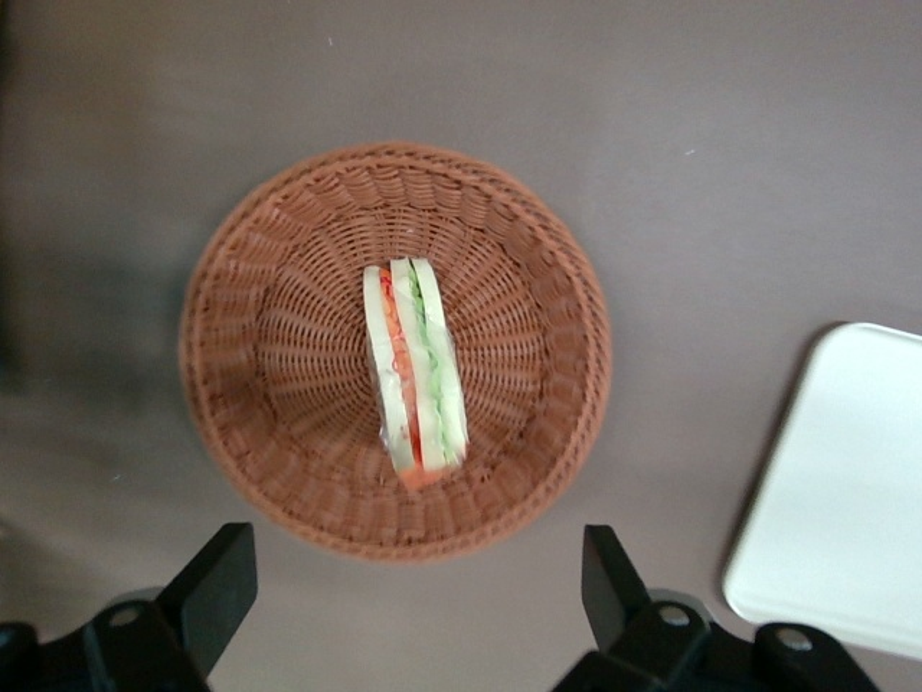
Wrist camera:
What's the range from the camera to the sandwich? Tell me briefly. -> Around 34.0 centimeters.
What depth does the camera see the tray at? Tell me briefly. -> Close to 45.7 centimeters.
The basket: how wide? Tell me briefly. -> About 29.1 centimeters across.
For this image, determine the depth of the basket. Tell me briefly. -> I'd estimate 42.3 centimeters.
